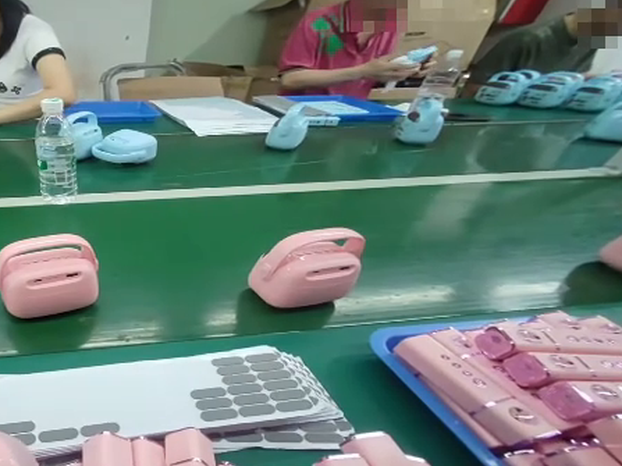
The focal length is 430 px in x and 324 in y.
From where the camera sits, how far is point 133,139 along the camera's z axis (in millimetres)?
850

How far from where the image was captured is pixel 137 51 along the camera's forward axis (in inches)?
112.42

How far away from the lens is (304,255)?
0.524 metres

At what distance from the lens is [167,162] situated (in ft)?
3.109

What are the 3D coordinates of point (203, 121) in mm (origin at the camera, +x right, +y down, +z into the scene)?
(-273, -413, 1238)

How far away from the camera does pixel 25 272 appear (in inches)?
14.64

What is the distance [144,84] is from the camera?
5.975 feet

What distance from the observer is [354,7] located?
1.441 metres

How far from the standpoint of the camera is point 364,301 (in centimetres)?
63.2

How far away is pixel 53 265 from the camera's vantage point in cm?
39.1
